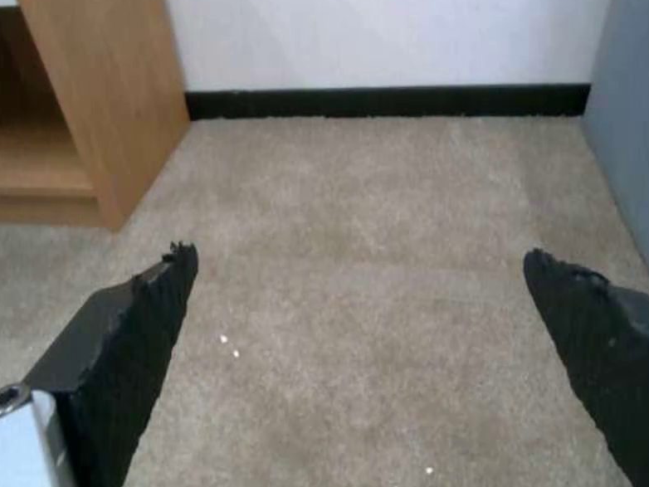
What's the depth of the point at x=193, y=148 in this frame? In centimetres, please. 85.8 centimetres
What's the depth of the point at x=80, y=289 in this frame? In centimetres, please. 61.0 centimetres
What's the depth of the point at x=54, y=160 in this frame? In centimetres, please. 72.8 centimetres
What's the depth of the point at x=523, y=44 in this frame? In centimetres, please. 76.3 centimetres
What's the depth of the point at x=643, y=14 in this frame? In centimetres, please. 56.3 centimetres
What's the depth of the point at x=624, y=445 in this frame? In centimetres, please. 8.3 centimetres
